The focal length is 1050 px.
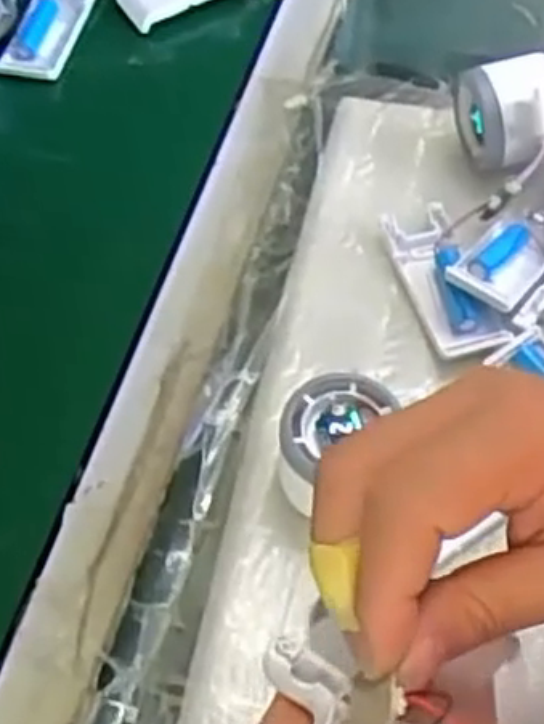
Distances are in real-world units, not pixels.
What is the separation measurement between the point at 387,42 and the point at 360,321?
0.775 ft

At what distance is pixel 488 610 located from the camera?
0.256m

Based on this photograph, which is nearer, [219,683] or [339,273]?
[219,683]

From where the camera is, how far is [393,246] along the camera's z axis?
1.927 ft

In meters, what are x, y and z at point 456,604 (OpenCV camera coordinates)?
(0.046, 0.061, 0.256)

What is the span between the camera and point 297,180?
2.040 ft

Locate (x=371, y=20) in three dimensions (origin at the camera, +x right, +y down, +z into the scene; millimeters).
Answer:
(67, -229, 711)

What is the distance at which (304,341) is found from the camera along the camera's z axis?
563 millimetres

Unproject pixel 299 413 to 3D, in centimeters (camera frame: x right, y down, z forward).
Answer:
(1.3, 2.4, 49.4)

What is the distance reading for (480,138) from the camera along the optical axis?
61.5 cm

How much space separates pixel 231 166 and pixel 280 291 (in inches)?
3.38

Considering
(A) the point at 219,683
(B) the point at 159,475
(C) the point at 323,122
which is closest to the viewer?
(A) the point at 219,683

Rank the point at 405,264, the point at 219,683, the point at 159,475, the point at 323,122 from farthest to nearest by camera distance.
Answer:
1. the point at 323,122
2. the point at 405,264
3. the point at 159,475
4. the point at 219,683

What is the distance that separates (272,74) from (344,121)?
2.60 inches

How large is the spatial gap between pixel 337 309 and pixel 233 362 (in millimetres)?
63

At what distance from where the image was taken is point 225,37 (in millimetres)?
747

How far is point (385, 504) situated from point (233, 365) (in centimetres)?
32.2

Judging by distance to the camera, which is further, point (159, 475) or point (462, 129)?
point (462, 129)

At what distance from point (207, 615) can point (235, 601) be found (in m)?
0.014

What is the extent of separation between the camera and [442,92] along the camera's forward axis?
2.224 ft

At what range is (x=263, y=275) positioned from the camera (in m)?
0.595

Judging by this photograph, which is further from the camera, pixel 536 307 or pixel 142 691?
pixel 536 307

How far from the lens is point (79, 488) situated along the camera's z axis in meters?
0.529
